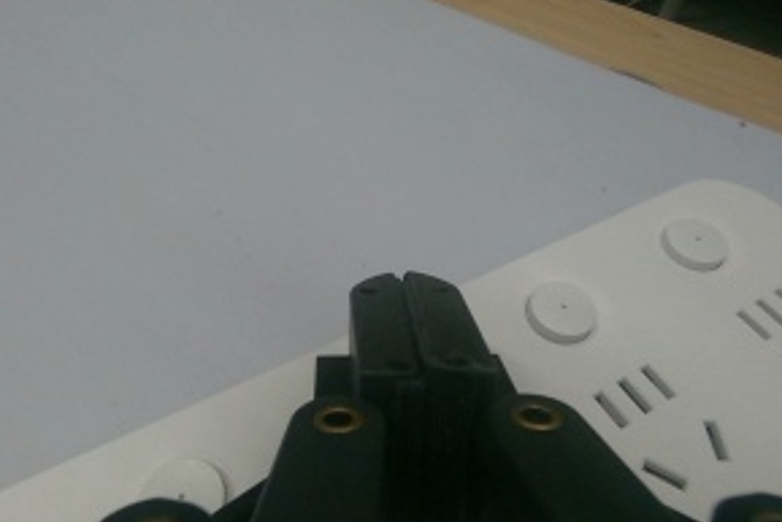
check: width of the round button at (558, 312) < 1 inch? True or false? -> True.
what depth is the round button at (558, 312) at
Tell me briefly. -> Looks like 4.9 inches.
